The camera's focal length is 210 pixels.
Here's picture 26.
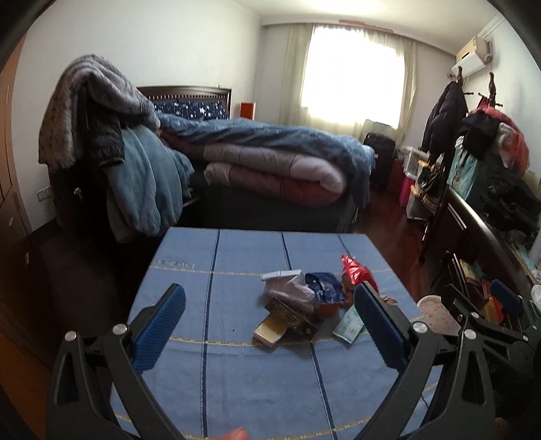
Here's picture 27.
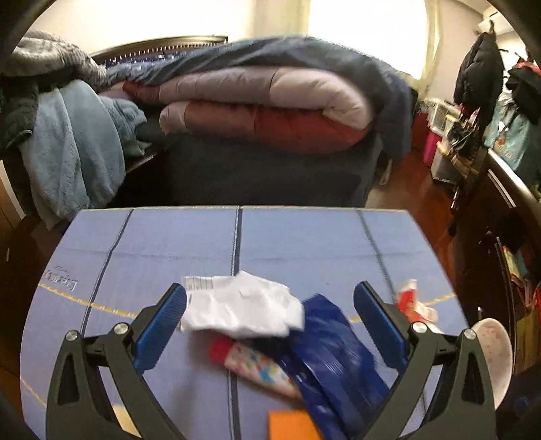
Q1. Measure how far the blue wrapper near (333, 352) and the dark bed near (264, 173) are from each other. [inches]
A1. The 3D distance between the blue wrapper near (333, 352) and the dark bed near (264, 173) comes to 14.7 in.

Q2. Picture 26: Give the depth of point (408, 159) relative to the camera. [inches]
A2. Looking through the camera, point (408, 159) is about 79.1 in away.

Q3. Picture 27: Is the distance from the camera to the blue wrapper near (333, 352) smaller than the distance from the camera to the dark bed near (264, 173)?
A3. yes

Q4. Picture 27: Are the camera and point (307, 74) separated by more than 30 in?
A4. no

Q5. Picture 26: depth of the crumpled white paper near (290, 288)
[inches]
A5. The crumpled white paper near (290, 288) sits 13.3 in from the camera.

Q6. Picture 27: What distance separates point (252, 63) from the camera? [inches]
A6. The distance from the camera to point (252, 63) is 13.0 in.

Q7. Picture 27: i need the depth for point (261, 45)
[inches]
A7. From where the picture was taken, point (261, 45) is about 12.5 in away.

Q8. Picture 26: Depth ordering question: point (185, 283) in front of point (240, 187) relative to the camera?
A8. yes

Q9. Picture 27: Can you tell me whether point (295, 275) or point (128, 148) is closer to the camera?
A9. Between point (128, 148) and point (295, 275), the nearer to the camera turns out to be point (295, 275).

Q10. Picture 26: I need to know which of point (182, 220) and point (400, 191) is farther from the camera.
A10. Of the two, point (182, 220) and point (400, 191), the farther is point (400, 191).

